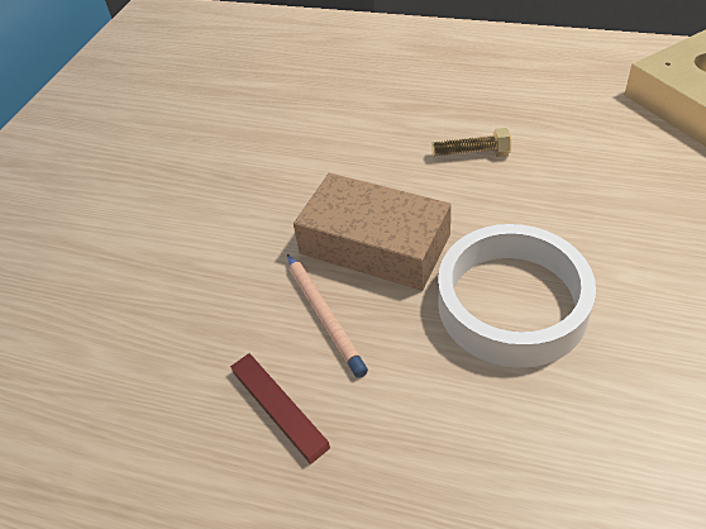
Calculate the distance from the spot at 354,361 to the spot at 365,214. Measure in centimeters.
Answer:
10
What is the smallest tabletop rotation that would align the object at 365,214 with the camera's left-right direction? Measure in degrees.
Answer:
25
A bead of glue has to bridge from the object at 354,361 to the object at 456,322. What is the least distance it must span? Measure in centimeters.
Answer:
6
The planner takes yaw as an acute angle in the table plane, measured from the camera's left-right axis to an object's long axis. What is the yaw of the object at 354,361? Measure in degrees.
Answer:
62
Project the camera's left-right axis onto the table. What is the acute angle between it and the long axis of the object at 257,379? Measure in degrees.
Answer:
50
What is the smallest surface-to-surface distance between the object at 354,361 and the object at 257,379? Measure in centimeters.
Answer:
4
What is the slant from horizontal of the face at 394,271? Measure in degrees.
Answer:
90
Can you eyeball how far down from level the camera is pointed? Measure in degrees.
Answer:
49
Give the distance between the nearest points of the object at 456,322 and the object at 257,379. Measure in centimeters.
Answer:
10
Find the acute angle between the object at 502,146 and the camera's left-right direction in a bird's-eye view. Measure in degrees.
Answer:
3
